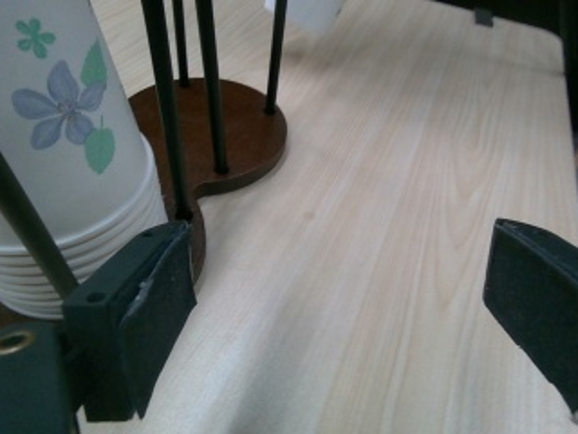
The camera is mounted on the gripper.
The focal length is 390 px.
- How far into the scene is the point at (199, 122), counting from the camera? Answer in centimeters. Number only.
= 24.5
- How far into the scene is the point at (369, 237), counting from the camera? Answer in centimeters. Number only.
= 21.0
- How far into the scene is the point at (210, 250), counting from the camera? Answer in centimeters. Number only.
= 19.5
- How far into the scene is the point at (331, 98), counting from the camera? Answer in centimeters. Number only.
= 29.9
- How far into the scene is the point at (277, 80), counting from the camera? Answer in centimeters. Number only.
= 24.1
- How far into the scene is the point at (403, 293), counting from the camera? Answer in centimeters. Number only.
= 18.8
